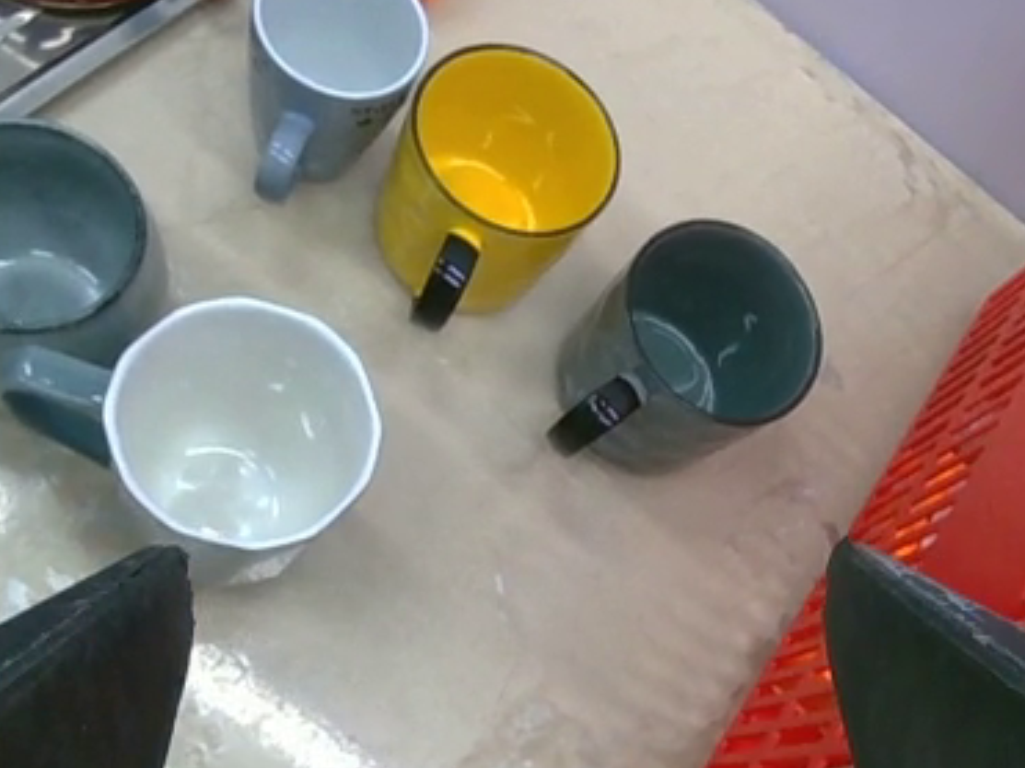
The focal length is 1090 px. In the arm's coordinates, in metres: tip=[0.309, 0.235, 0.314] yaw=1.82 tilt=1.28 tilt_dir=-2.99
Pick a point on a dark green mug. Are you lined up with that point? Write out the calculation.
Dark green mug: at (694, 341)
Going straight down, the gripper lands at: (262, 764)
Offset right in the picture ≈ 0.180 m
Offset up in the picture ≈ 0.196 m
Picture right, in the arm's axes = (cos(yaw), sin(yaw)) = (cos(1.82), sin(1.82)) = (-0.247, 0.969)
Picture up, in the arm's axes = (-sin(yaw), cos(yaw)) = (-0.969, -0.247)
Move = offset right * picture right + offset up * picture up = 0.180 * (-0.247, 0.969) + 0.196 * (-0.969, -0.247) = (-0.234, 0.126) m
New position = tip + move = (0.309, 0.235) + (-0.234, 0.126) = (0.075, 0.361) m
Distance to move = sqrt((-0.234)^2 + 0.126^2) = 0.266 m
Lined up (within 0.02 m)? 0.266 >= 0.02, so no
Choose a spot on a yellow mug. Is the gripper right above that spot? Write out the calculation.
Yellow mug: at (495, 175)
Going straight down, the gripper lands at: (262, 764)
Offset right in the picture ≈ 0.077 m
Offset up in the picture ≈ 0.257 m
Picture right, in the arm's axes = (cos(yaw), sin(yaw)) = (cos(1.82), sin(1.82)) = (-0.247, 0.969)
Picture up, in the arm's axes = (-sin(yaw), cos(yaw)) = (-0.969, -0.247)
Move = offset right * picture right + offset up * picture up = 0.077 * (-0.247, 0.969) + 0.257 * (-0.969, -0.247) = (-0.268, 0.011) m
New position = tip + move = (0.309, 0.235) + (-0.268, 0.011) = (0.041, 0.246) m
Distance to move = sqrt((-0.268)^2 + 0.011^2) = 0.268 m
Lined up (within 0.02 m)? 0.268 >= 0.02, so no
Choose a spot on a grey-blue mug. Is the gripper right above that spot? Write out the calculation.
Grey-blue mug: at (26, 244)
Going straight down, the gripper lands at: (262, 764)
Offset right in the picture ≈ -0.112 m
Offset up in the picture ≈ 0.192 m
Picture right, in the arm's axes = (cos(yaw), sin(yaw)) = (cos(1.82), sin(1.82)) = (-0.247, 0.969)
Picture up, in the arm's axes = (-sin(yaw), cos(yaw)) = (-0.969, -0.247)
Move = offset right * picture right + offset up * picture up = -0.112 * (-0.247, 0.969) + 0.192 * (-0.969, -0.247) = (-0.158, -0.156) m
New position = tip + move = (0.309, 0.235) + (-0.158, -0.156) = (0.151, 0.079) m
Distance to move = sqrt((-0.158)^2 + (-0.156)^2) = 0.222 m
Lined up (within 0.02 m)? 0.222 >= 0.02, so no
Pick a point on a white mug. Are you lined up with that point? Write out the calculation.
White mug: at (241, 432)
Going straight down, the gripper lands at: (262, 764)
Offset right in the picture ≈ -0.023 m
Offset up in the picture ≈ 0.114 m
Picture right, in the arm's axes = (cos(yaw), sin(yaw)) = (cos(1.82), sin(1.82)) = (-0.247, 0.969)
Picture up, in the arm's axes = (-sin(yaw), cos(yaw)) = (-0.969, -0.247)
Move = offset right * picture right + offset up * picture up = -0.023 * (-0.247, 0.969) + 0.114 * (-0.969, -0.247) = (-0.105, -0.050) m
New position = tip + move = (0.309, 0.235) + (-0.105, -0.050) = (0.204, 0.185) m
Distance to move = sqrt((-0.105)^2 + (-0.050)^2) = 0.116 m
Lined up (within 0.02 m)? 0.116 >= 0.02, so no
